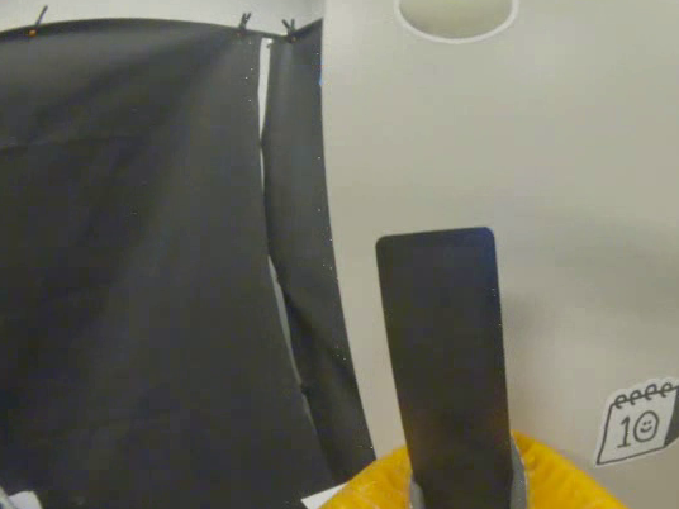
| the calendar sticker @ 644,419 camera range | 5 inches |
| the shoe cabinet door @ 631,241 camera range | 5 inches |
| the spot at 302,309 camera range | 41 inches |
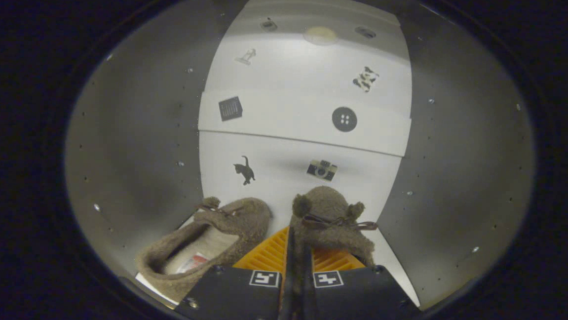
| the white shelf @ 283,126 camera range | 9 inches |
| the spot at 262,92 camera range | 8 inches |
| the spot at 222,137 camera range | 9 inches |
